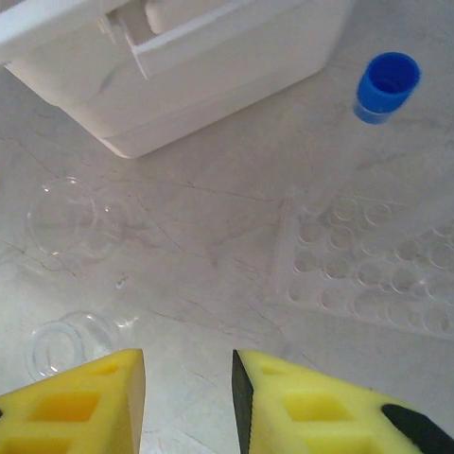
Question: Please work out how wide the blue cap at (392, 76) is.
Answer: 0.015 meters

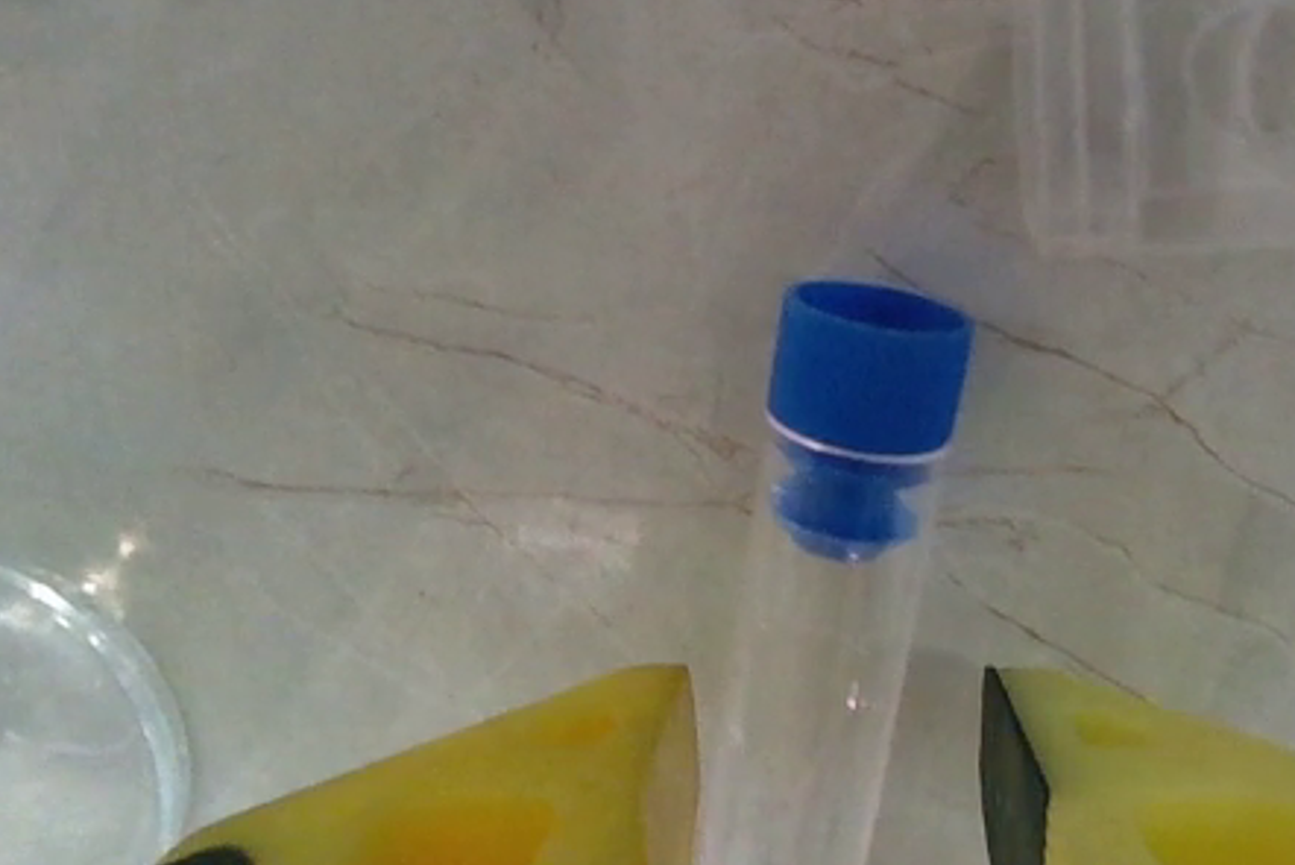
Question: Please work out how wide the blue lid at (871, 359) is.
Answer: 0.015 meters

